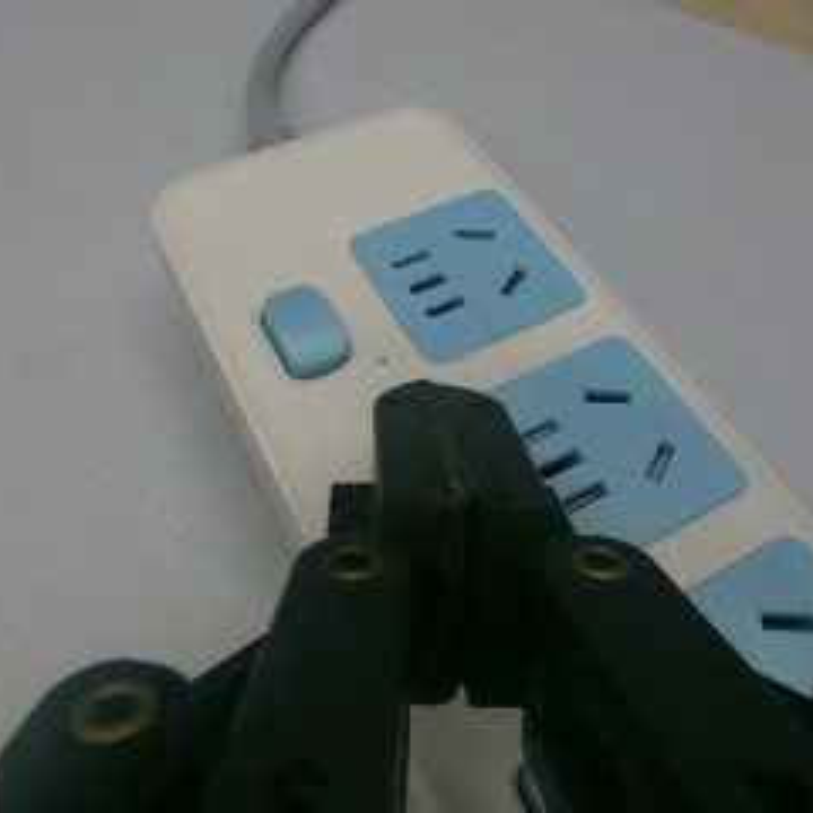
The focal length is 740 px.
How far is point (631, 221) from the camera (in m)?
0.186
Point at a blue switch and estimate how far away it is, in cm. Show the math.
Position in the image: (303, 323)
Edges: (274, 347), (338, 315)
Apparent span = √((338 − 274)² + (347 − 315)²) = 72 px
Actual span ≈ 1.2 cm
Depth = focal length × actual span / apparent span = 740 × 1.2 / 72 = 12.3 cm
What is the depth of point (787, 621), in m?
0.102
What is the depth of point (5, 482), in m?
0.144
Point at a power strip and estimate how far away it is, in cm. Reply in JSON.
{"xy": [377, 272], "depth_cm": 13.5}
